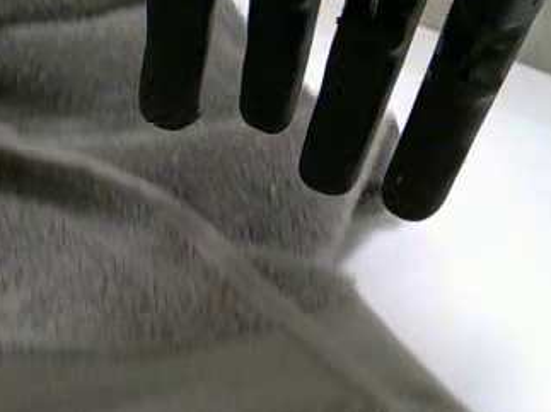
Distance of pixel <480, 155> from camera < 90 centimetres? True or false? True
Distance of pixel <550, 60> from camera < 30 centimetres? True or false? False
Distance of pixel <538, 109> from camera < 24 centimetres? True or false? False
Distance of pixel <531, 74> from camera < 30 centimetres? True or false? False
